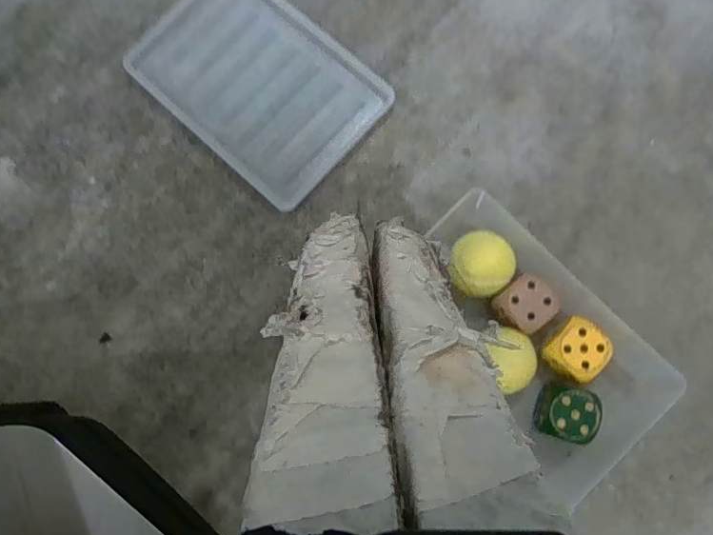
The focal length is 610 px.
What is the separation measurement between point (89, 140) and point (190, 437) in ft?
1.175

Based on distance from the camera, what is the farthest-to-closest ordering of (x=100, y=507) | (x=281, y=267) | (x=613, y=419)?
(x=281, y=267) > (x=613, y=419) > (x=100, y=507)

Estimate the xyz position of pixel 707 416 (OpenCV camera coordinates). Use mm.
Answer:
(350, 150, 632)

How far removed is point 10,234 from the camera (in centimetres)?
67.2

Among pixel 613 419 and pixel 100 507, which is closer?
pixel 100 507

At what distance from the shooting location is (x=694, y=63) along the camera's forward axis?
0.696 metres

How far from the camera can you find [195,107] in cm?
69.2

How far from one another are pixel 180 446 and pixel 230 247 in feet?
0.719

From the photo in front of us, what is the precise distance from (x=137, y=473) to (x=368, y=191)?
0.377 metres

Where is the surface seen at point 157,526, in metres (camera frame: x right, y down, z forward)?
(-0.134, 0.173, 0.395)

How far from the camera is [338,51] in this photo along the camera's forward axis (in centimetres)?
69.2

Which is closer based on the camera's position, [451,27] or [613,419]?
[613,419]

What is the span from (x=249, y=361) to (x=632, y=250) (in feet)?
1.378

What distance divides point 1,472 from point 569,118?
631mm

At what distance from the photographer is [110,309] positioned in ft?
2.152

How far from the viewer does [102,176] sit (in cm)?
68.1

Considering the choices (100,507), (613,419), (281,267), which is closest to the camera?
(100,507)

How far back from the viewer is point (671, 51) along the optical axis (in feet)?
2.292

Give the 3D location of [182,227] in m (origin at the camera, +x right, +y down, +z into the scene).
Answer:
(-0.196, -0.045, 0.670)

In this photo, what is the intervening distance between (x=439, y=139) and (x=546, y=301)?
0.699 feet

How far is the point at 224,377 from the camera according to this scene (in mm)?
643

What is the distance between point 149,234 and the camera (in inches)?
26.36

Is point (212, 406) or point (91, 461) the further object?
point (212, 406)
